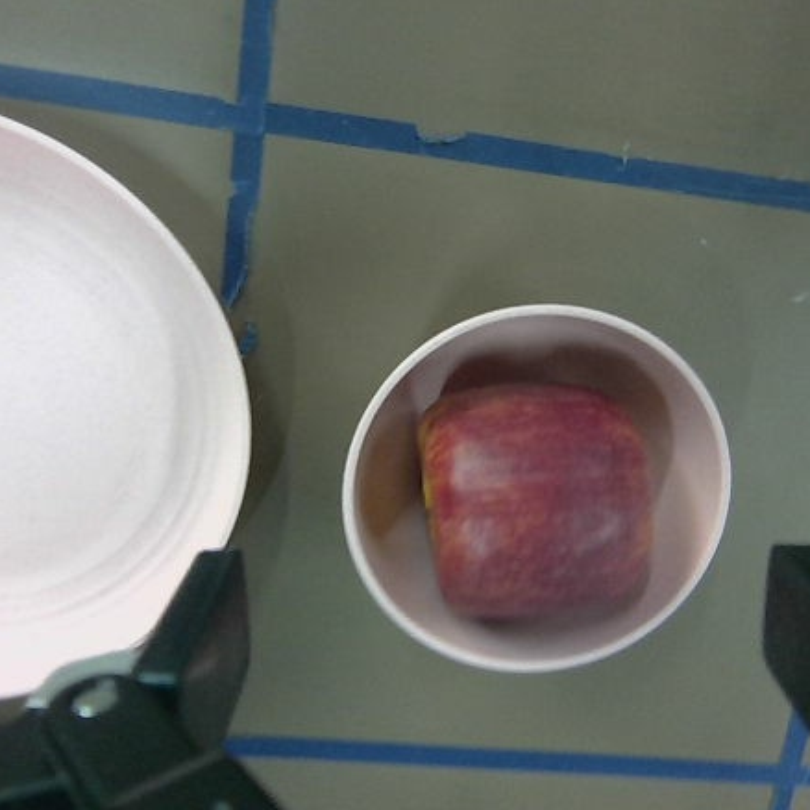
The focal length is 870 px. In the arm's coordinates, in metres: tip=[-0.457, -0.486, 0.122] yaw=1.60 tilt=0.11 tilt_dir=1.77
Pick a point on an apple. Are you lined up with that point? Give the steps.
Apple: at (533, 468)
Going straight down, the gripper lands at: (453, 437)
Error right in the picture ~ 0.022 m
Error up in the picture ~ -0.008 m
Picture right, in the arm's axes = (cos(yaw), sin(yaw)) = (cos(1.60), sin(1.60)) = (-0.029, 1.000)
Picture up, in the arm's axes = (-sin(yaw), cos(yaw)) = (-1.000, -0.029)
Move = error right * picture right + error up * picture up = 0.022 * (-0.029, 1.000) + (-0.008) * (-1.000, -0.029) = (0.007, 0.022) m
New position = tip + move = (-0.457, -0.486) + (0.007, 0.022) = (-0.450, -0.464) m
Length of the move = sqrt(0.007**2 + 0.022**2) = 0.023 m
Lined up (within 0.02 m)? 0.023 >= 0.02, so no
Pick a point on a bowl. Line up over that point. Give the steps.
Bowl: at (526, 343)
Going straight down, the gripper lands at: (453, 437)
Error right in the picture ~ 0.027 m
Error up in the picture ~ 0.021 m
Picture right, in the arm's axes = (cos(yaw), sin(yaw)) = (cos(1.60), sin(1.60)) = (-0.029, 1.000)
Picture up, in the arm's axes = (-sin(yaw), cos(yaw)) = (-1.000, -0.029)
Move = error right * picture right + error up * picture up = 0.027 * (-0.029, 1.000) + 0.021 * (-1.000, -0.029) = (-0.022, 0.026) m
New position = tip + move = (-0.457, -0.486) + (-0.022, 0.026) = (-0.479, -0.460) m
Length of the move = sqrt((-0.022)**2 + 0.026**2) = 0.034 m
Lined up to begin with (within 0.02 m)? 0.034 >= 0.02, so no
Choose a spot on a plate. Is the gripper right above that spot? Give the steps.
Plate: at (41, 398)
Going straight down, the gripper lands at: (453, 437)
Error right in the picture ~ -0.133 m
Error up in the picture ~ 0.004 m
Picture right, in the arm's axes = (cos(yaw), sin(yaw)) = (cos(1.60), sin(1.60)) = (-0.029, 1.000)
Picture up, in the arm's axes = (-sin(yaw), cos(yaw)) = (-1.000, -0.029)
Move = error right * picture right + error up * picture up = -0.133 * (-0.029, 1.000) + 0.004 * (-1.000, -0.029) = (0.000, -0.133) m
New position = tip + move = (-0.457, -0.486) + (0.000, -0.133) = (-0.457, -0.619) m
Length of the move = sqrt(0.000**2 + (-0.133)**2) = 0.133 m
Lined up (within 0.02 m)? 0.133 >= 0.02, so no
